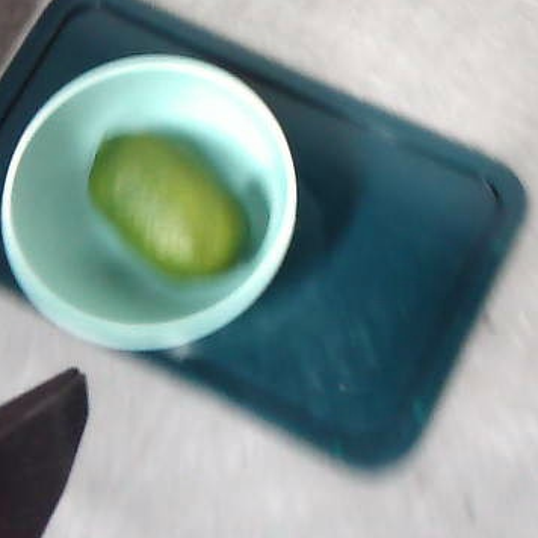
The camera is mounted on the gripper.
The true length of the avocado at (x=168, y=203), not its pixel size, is 7.9 cm.
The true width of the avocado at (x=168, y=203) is 4.6 cm.
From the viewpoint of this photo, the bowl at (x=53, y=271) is 28.4 cm away.
